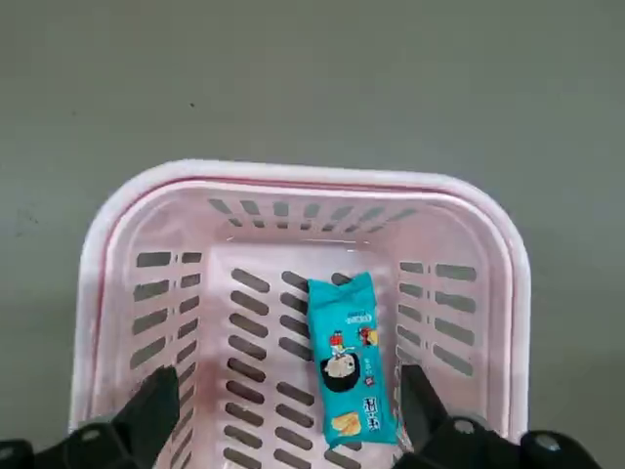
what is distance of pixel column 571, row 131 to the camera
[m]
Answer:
Close to 0.341 meters.
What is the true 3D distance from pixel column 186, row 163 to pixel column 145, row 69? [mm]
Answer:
Approximately 205 millimeters.
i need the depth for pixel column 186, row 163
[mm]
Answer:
Roughly 165 millimeters.
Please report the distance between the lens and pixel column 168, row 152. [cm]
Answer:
31.4 centimeters, roughly.
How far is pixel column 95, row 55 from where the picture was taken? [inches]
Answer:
That's 12.3 inches.
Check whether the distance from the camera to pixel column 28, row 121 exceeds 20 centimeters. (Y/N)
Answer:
Y
